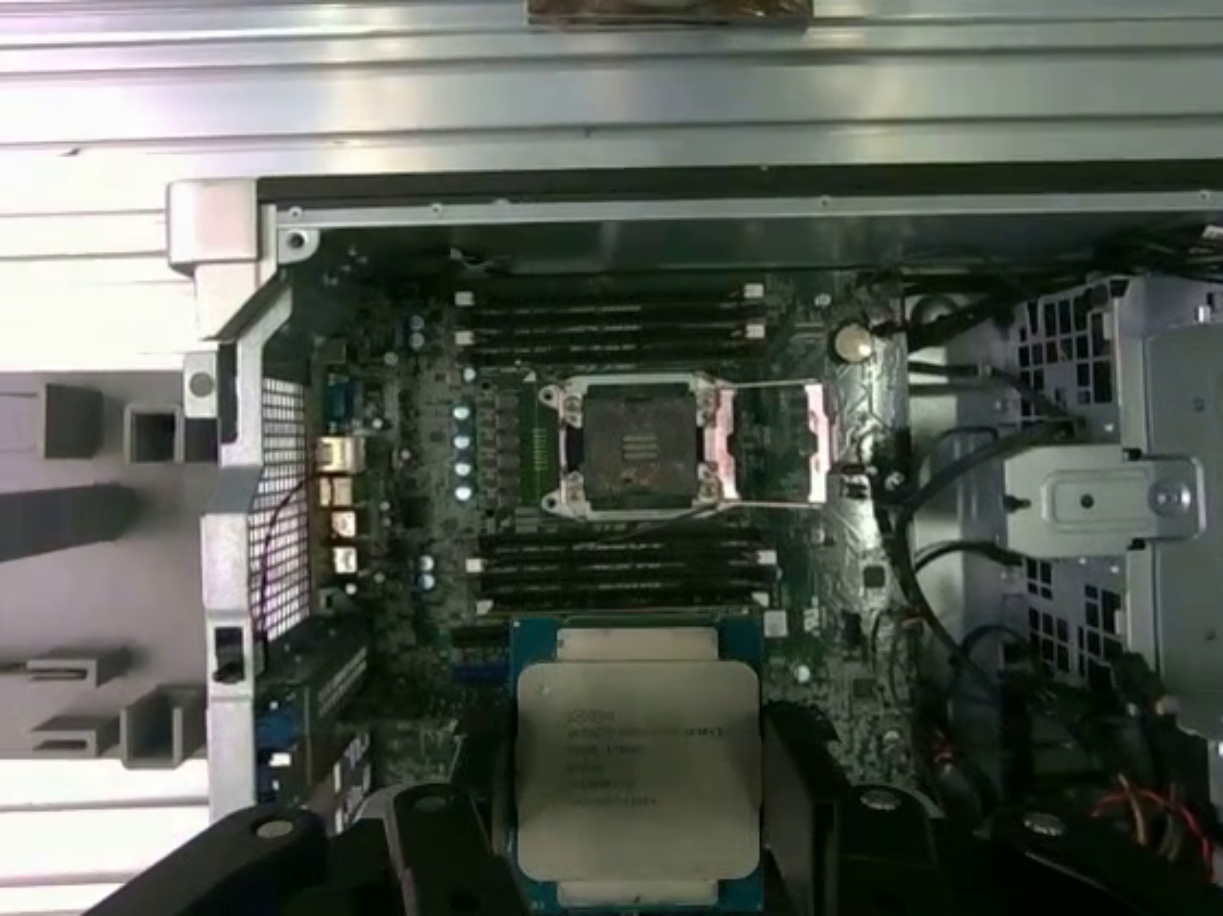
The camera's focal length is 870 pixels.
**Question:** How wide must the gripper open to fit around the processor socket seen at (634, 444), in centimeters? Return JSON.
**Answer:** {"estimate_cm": 8.7}

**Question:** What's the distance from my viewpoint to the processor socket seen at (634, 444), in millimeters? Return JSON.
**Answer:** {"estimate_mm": 452}

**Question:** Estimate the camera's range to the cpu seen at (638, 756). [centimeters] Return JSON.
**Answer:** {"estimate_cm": 15.1}

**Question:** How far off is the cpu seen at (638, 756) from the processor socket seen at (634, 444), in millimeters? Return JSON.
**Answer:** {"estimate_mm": 304}

